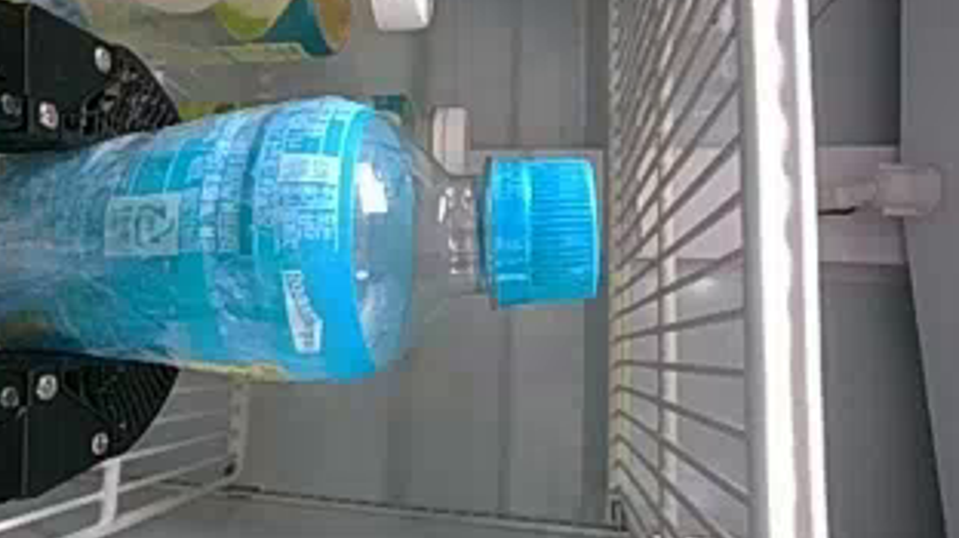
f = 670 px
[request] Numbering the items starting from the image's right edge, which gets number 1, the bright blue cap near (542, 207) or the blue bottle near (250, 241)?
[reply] The bright blue cap
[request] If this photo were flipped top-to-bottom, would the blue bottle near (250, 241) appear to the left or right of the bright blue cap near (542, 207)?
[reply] Left
